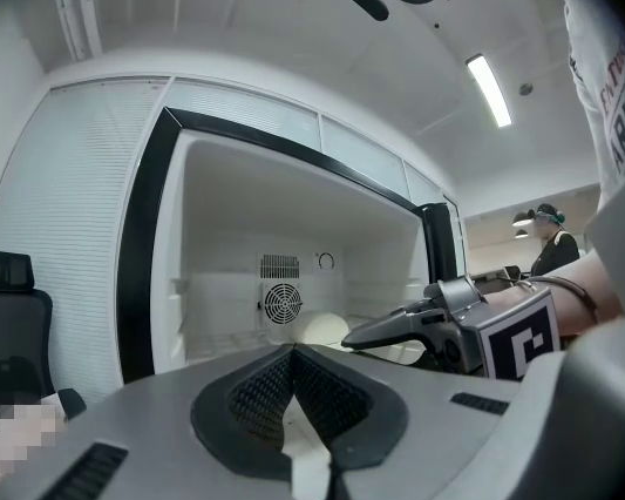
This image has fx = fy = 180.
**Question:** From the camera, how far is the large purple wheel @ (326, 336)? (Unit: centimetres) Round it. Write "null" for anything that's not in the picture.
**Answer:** null

